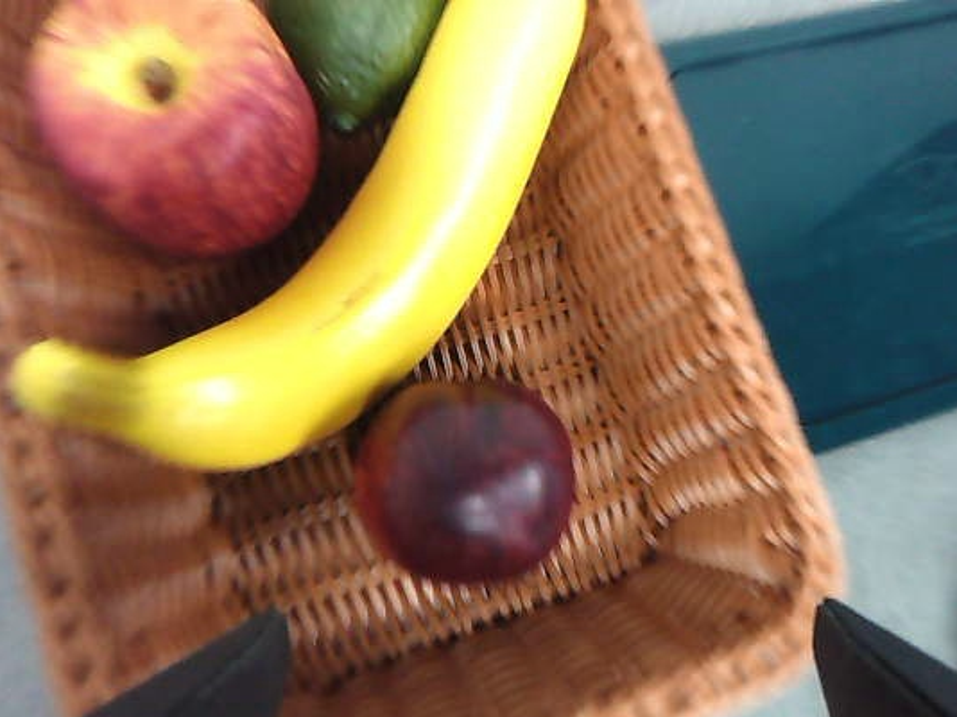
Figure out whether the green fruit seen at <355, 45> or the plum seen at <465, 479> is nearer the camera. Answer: The plum.
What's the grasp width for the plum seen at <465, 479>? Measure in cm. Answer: Approx. 6 centimetres.
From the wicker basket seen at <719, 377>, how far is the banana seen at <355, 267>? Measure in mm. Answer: Approx. 108 millimetres.
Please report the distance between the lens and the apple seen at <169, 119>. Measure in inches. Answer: Approx. 8 inches.
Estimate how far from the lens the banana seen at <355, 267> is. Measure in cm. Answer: Approx. 23 centimetres.
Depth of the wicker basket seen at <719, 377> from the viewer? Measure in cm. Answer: Approx. 24 centimetres.
